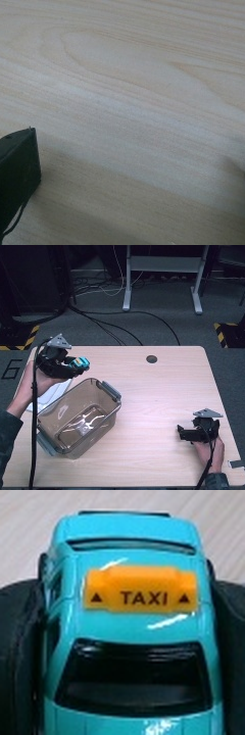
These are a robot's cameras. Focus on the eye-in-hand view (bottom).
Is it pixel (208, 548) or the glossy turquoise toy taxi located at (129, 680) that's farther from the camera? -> Pixel (208, 548)
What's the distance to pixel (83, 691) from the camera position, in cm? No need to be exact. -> About 9 cm
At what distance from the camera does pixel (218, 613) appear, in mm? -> About 98 mm
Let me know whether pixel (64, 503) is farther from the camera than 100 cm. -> No
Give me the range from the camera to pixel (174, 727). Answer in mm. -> About 87 mm
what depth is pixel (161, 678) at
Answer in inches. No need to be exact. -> About 4 in
